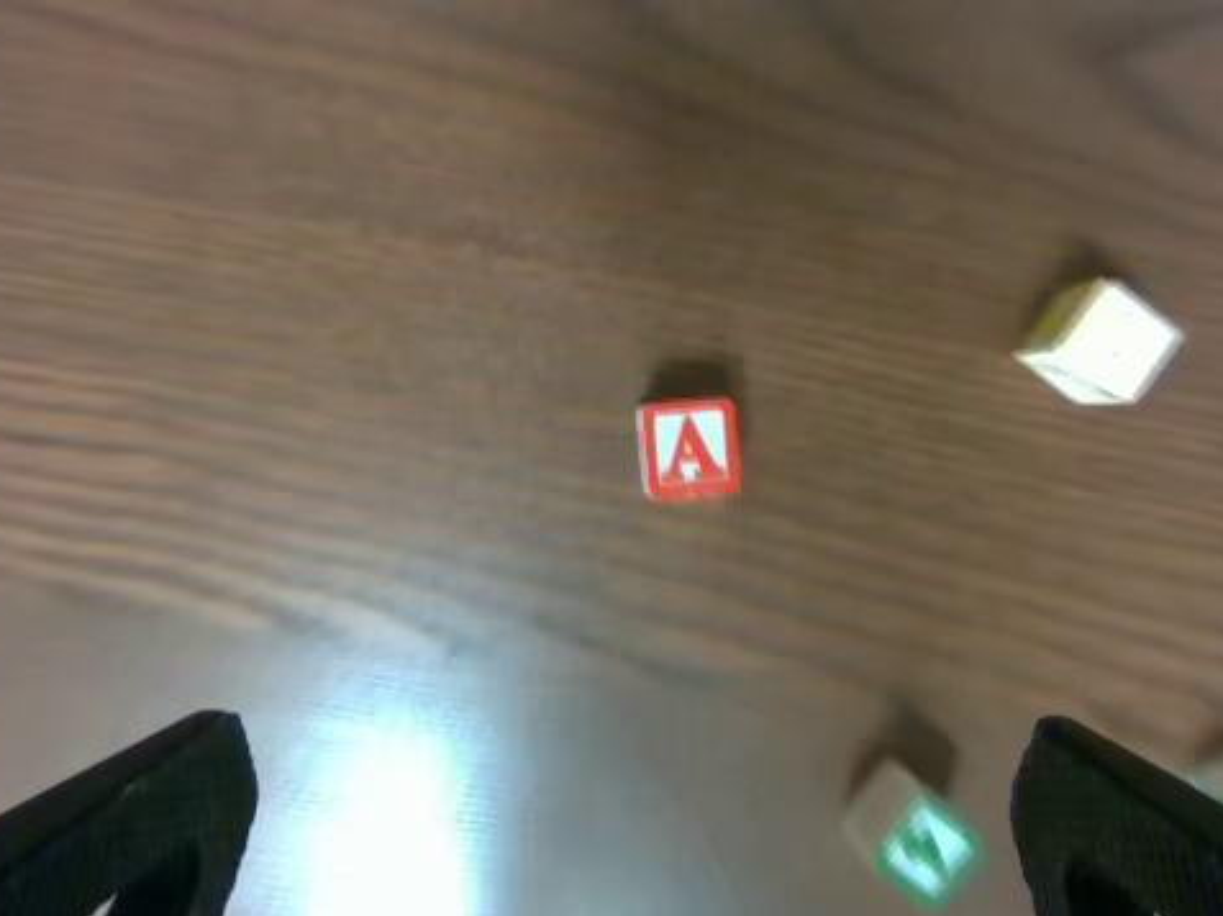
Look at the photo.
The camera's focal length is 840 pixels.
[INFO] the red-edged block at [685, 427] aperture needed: 3 cm.
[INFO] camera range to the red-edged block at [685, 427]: 26 cm.
